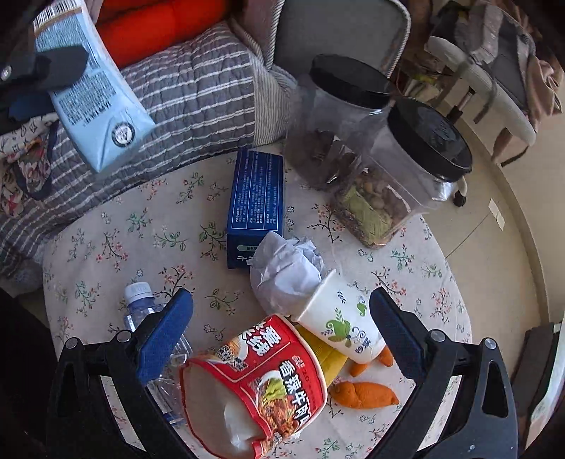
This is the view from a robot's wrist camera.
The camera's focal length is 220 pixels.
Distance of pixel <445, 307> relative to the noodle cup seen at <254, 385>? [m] The distance is about 0.287 m.
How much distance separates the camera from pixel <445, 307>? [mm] About 238 mm from the camera.
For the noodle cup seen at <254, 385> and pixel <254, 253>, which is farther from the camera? Pixel <254, 253> is further away.
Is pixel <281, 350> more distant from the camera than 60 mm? Yes.
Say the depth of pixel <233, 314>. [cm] Roughly 21.3 cm.
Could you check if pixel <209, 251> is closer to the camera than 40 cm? Yes.
